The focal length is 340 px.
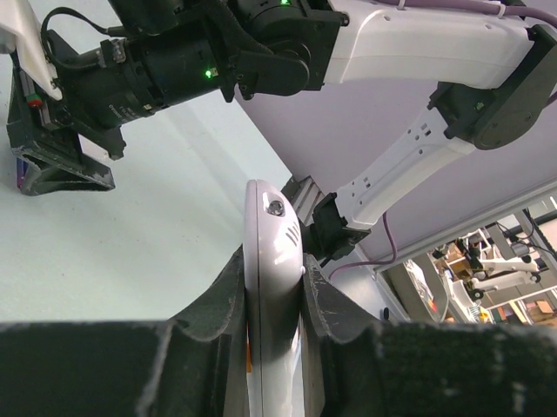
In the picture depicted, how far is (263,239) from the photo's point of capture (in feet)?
0.343

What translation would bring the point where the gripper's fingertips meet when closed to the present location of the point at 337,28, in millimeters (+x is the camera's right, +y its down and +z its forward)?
(40, -144, 83)

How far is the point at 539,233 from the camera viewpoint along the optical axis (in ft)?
2.828

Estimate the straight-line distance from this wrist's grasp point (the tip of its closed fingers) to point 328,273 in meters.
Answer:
0.562

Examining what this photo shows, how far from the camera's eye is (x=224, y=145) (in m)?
0.625

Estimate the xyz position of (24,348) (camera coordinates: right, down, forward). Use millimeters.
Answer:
(-25, 13, 32)

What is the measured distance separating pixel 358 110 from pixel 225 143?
32.4cm

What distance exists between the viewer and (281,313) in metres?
0.107

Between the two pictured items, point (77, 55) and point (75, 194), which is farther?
point (75, 194)

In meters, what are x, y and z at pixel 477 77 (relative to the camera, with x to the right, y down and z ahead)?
(0.176, -0.120, 0.302)

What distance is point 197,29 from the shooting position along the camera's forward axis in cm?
23.1

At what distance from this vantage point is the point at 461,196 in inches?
30.37

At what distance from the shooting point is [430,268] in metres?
1.169

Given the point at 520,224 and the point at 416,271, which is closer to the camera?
the point at 520,224

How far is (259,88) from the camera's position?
248 mm

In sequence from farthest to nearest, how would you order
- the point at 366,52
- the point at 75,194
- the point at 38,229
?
the point at 75,194 → the point at 38,229 → the point at 366,52

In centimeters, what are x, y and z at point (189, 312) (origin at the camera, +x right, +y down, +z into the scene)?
(-2.3, 2.5, 8.4)

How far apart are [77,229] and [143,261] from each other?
7.3cm

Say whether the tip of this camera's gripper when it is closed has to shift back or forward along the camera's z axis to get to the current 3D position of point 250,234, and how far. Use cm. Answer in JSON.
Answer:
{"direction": "back", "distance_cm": 4.3}

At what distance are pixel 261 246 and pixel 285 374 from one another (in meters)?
0.046

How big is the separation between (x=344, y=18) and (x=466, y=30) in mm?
109

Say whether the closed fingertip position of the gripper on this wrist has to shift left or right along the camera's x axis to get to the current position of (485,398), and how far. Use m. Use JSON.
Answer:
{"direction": "right", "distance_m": 0.020}

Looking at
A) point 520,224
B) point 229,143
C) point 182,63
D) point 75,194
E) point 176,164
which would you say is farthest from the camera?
point 520,224

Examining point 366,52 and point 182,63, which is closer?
point 182,63

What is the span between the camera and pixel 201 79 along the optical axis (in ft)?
0.817

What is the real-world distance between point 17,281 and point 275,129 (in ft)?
2.148

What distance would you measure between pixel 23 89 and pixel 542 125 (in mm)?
817
